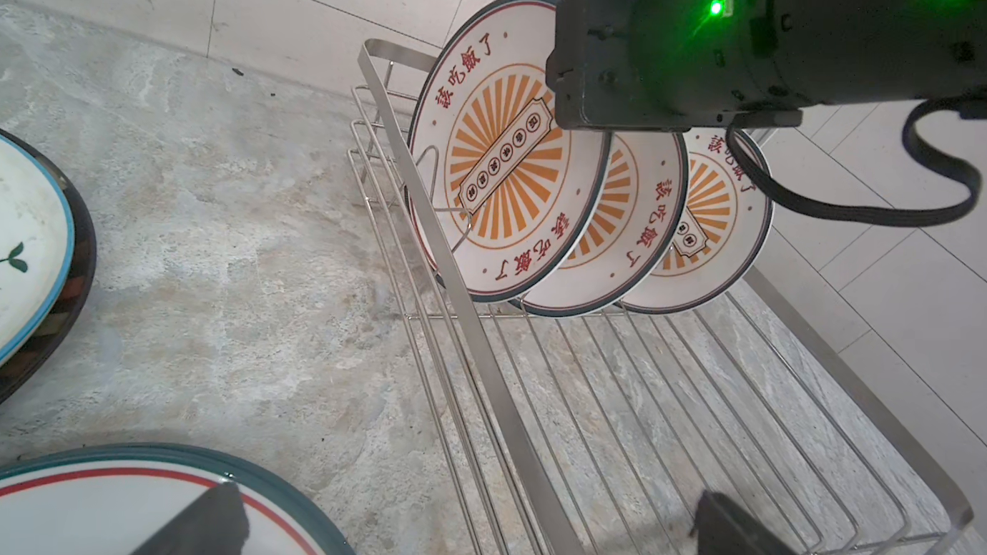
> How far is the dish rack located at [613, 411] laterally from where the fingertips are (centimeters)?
11.7 to the right
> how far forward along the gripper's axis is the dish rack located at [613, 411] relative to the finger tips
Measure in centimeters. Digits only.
21.3
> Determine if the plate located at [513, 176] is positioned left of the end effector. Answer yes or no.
no
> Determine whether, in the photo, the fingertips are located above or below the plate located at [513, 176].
below
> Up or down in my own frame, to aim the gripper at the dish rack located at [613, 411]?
down
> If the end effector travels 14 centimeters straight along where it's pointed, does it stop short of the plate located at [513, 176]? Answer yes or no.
yes
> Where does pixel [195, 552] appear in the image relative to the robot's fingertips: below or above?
below
